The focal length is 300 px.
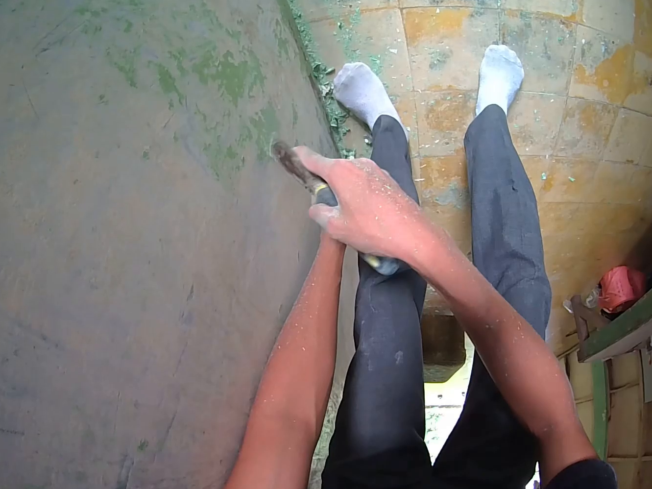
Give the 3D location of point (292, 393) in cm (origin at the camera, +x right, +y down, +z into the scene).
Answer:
(-2.9, 13.2, 24.3)

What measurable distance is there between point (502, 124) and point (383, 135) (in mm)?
248

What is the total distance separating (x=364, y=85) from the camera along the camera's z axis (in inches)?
22.06

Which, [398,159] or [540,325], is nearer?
[540,325]

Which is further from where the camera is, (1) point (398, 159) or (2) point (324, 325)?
(1) point (398, 159)

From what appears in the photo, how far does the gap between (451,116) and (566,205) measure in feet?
1.839

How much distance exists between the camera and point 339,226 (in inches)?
9.93

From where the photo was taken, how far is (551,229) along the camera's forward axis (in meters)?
0.883

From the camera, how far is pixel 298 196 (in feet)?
1.368

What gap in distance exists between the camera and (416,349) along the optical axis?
443 millimetres

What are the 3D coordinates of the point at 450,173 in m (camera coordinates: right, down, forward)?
(0.350, -0.202, 0.779)

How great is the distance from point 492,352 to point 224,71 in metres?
0.357

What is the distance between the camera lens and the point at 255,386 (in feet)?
0.867

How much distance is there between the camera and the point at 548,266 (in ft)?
3.670

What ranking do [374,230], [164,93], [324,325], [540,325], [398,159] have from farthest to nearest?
[398,159], [540,325], [324,325], [374,230], [164,93]

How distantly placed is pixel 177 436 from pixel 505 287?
455 mm

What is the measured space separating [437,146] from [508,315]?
590mm

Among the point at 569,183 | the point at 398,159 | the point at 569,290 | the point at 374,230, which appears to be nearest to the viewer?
the point at 374,230

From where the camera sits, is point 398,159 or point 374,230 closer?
point 374,230

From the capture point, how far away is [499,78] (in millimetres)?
477

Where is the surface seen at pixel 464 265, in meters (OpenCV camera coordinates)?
(0.111, 0.015, 0.223)

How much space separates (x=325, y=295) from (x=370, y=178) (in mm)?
149

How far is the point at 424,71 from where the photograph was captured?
1.764ft
